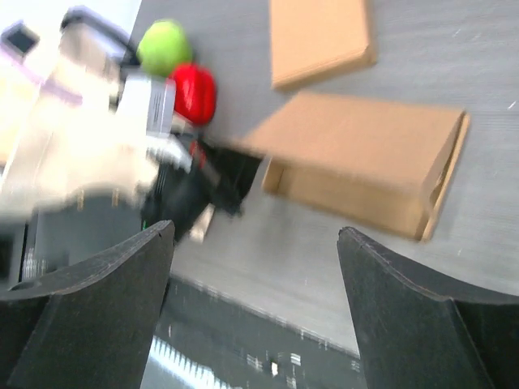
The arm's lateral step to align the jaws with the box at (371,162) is 0.099 meters to the right.
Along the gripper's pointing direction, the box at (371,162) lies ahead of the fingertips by 0.116 meters.
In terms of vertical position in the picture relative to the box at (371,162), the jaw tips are further down.
